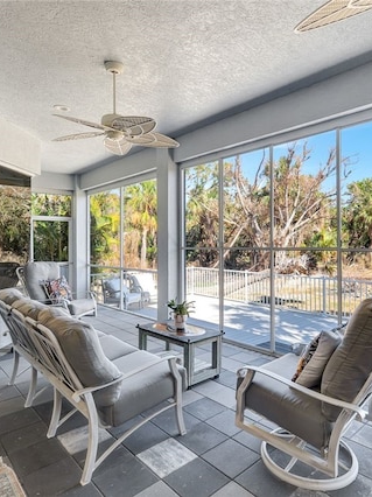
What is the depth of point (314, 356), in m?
1.887
